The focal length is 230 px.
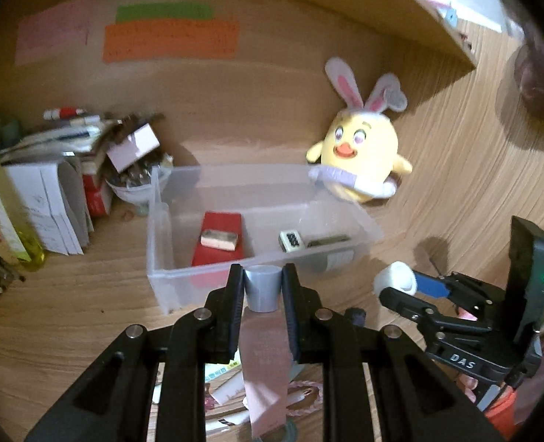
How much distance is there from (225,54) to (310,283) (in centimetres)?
35.5

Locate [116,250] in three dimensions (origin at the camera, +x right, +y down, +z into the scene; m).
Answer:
(-0.199, 0.039, 0.241)

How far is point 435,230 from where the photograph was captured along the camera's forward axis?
0.349 meters

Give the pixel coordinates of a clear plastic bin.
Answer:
(161,271)

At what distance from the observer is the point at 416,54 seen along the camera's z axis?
0.935 ft

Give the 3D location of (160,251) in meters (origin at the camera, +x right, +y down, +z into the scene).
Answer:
(-0.109, 0.031, 0.203)

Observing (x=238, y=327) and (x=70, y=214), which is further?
(x=70, y=214)

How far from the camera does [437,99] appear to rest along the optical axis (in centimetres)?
28.5

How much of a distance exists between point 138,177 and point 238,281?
0.245m

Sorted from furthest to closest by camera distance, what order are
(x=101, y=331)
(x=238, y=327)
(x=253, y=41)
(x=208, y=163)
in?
(x=208, y=163) → (x=253, y=41) → (x=101, y=331) → (x=238, y=327)

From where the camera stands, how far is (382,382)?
0.170ft

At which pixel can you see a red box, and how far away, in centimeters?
(224, 221), 31.1 centimeters

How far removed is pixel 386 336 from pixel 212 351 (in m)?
0.059

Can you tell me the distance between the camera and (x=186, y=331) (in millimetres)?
66

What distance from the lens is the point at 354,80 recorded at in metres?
0.346

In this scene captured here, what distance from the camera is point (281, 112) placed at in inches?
15.24

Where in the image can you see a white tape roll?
[394, 278]

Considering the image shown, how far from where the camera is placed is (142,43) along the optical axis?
208 mm

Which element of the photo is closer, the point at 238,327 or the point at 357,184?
the point at 238,327

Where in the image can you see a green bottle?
(2,193)

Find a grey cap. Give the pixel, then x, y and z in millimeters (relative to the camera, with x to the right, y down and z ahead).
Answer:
(262, 287), at (-4, 34, 111)

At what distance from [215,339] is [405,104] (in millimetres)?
476

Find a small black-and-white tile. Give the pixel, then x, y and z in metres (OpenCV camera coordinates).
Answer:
(291, 240), at (0.025, 0.025, 0.293)
